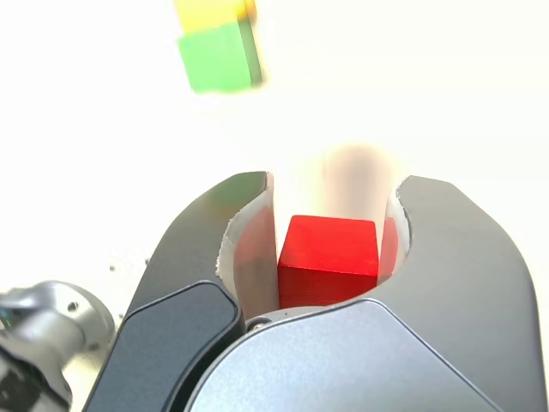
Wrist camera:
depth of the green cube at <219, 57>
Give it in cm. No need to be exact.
Maybe 20 cm.

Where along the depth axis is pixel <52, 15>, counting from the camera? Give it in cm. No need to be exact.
I'd say 24 cm.

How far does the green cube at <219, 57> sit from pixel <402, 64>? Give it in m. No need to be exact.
I'd say 0.12 m.

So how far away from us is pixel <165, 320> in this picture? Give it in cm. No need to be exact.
Around 7 cm.

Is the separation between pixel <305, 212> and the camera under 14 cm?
Nope.

